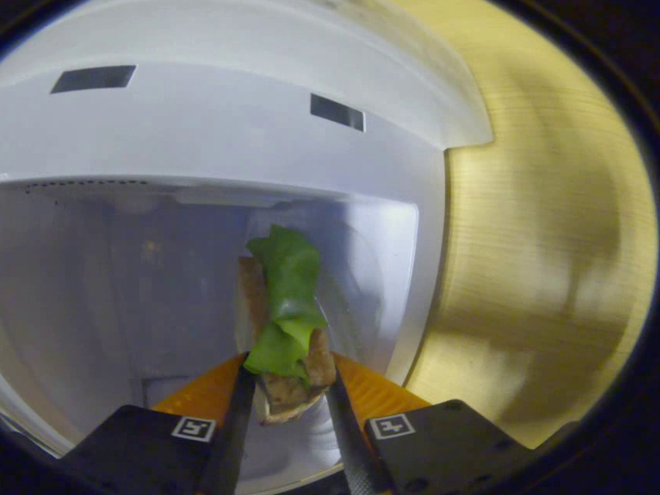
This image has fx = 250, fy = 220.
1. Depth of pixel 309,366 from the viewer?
10.9 cm
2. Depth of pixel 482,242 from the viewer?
21.0 cm
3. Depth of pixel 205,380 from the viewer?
9.3 cm
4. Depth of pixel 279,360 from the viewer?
10.8 cm
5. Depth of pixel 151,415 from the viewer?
5.1 cm
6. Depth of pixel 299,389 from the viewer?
10.4 cm
